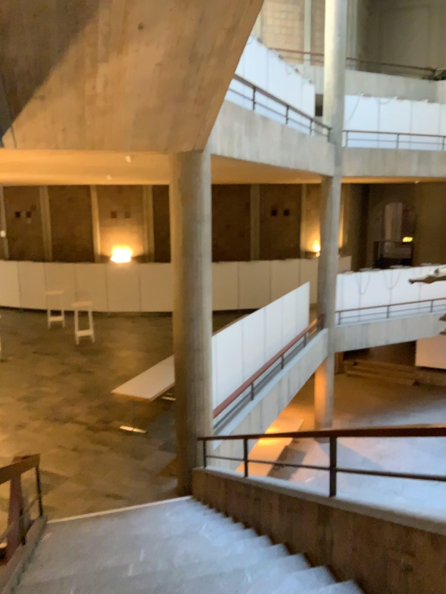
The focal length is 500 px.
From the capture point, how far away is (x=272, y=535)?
378 centimetres

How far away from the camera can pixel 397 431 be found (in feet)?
7.69

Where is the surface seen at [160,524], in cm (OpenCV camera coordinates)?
(-56, 213, 453)

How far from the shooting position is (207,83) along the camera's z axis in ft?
15.7

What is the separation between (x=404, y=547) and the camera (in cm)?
226

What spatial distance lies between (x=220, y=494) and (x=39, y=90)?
426 centimetres

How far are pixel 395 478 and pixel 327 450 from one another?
25.1 inches

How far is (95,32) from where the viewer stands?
420 cm

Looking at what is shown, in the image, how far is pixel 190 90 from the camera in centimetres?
482

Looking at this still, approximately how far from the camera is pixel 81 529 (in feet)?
15.3

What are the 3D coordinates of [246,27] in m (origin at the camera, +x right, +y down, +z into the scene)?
(0.22, -2.39, 4.52)

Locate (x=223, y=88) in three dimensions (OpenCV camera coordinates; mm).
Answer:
(9, -1986, 4879)

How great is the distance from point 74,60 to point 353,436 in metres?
3.94

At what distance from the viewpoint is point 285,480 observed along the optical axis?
3914mm

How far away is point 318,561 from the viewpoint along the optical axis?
10.4 ft

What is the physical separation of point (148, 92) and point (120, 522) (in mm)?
4155
